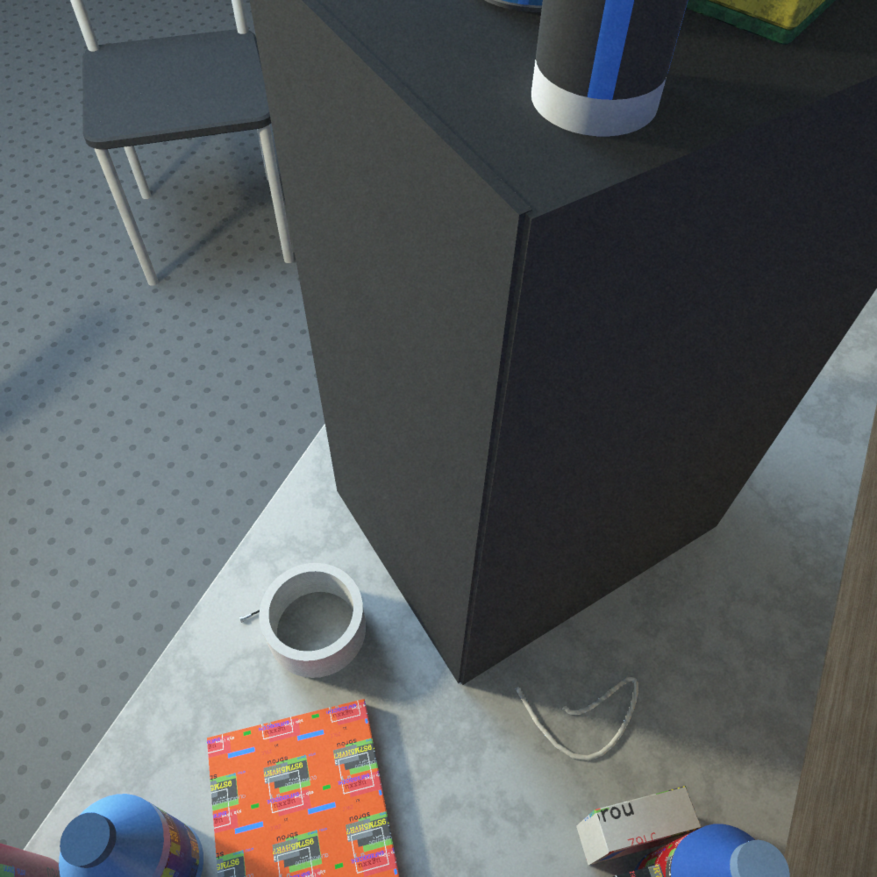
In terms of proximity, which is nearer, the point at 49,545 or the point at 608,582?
the point at 608,582

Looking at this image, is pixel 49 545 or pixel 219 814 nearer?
pixel 219 814

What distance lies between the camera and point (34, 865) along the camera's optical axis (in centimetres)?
56.5

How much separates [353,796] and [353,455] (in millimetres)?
283

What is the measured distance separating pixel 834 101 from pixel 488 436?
20.4cm

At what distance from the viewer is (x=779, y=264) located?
405mm

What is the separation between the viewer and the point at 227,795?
2.079 feet

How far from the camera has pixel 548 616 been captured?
27.31 inches

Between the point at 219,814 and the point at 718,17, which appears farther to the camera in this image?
the point at 219,814

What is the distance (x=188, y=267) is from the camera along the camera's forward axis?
7.159 feet

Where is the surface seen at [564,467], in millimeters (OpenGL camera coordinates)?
(74, -17, -450)

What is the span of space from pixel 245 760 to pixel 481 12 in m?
0.583

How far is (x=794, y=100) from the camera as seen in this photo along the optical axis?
308mm

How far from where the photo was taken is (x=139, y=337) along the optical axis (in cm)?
203.0

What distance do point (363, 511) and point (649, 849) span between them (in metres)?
0.379

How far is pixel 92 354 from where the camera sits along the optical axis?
199.4cm

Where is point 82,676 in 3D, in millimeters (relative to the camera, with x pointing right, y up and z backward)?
(-705, -472, -1526)
